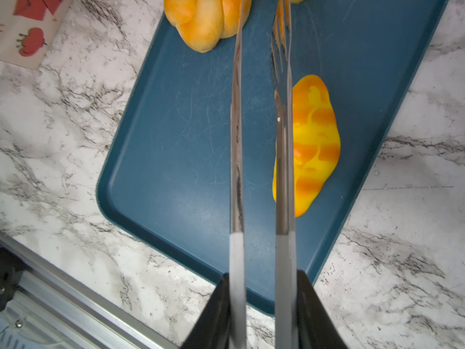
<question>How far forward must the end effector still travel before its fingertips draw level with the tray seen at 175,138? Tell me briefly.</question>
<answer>Something like 0.163 metres.</answer>
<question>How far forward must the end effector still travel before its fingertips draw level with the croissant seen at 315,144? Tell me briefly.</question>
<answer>Something like 0.110 metres.</answer>
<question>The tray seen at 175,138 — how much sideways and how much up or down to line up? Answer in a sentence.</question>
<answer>That's 0.104 metres to the left and 0.017 metres up.</answer>
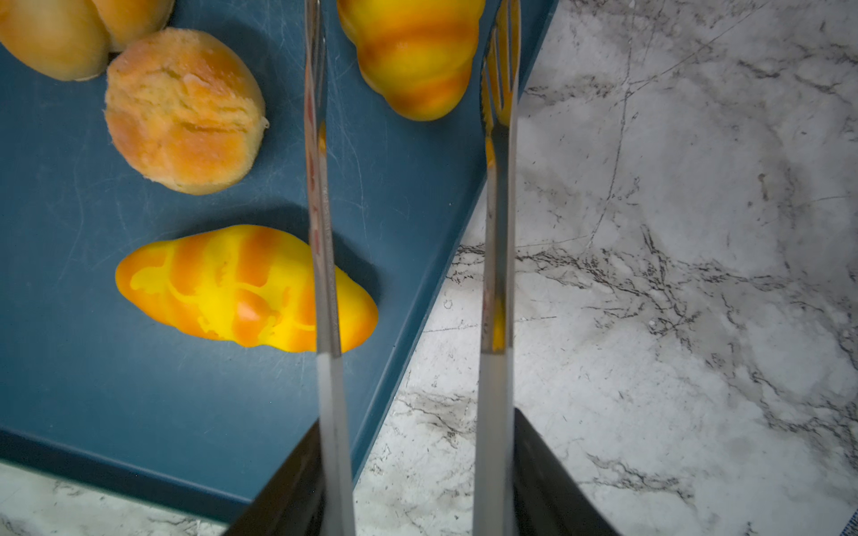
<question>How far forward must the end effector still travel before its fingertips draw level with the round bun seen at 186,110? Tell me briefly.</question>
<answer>Something like 0.077 metres.</answer>
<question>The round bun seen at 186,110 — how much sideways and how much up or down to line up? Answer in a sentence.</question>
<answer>That's 0.100 metres to the left and 0.084 metres up.</answer>
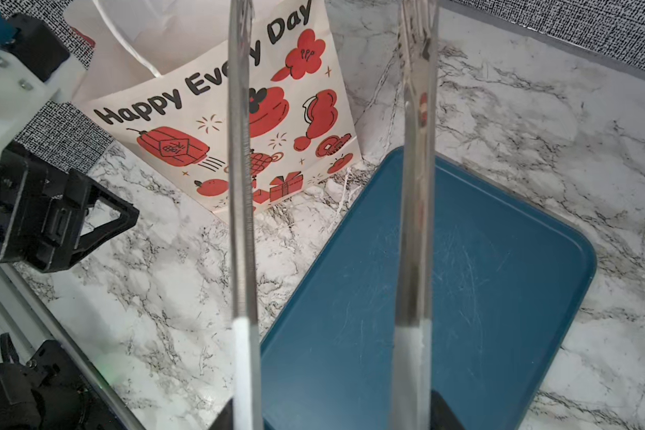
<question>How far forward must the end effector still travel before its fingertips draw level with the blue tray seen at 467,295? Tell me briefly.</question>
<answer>Something like 0.265 metres.</answer>
